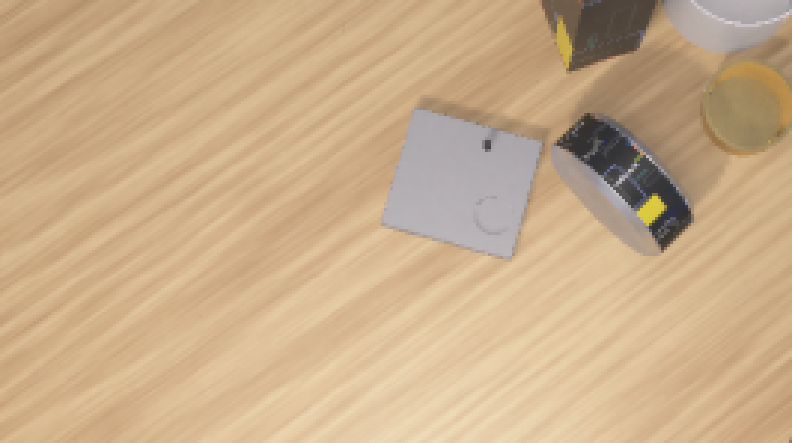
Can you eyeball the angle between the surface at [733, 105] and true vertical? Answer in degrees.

90°

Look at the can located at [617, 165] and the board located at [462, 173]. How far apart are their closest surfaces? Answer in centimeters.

1.3cm

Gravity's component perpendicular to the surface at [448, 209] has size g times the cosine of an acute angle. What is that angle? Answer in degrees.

0°

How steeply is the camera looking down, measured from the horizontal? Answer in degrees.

81°

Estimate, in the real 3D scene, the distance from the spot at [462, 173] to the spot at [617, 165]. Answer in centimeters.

10.9cm

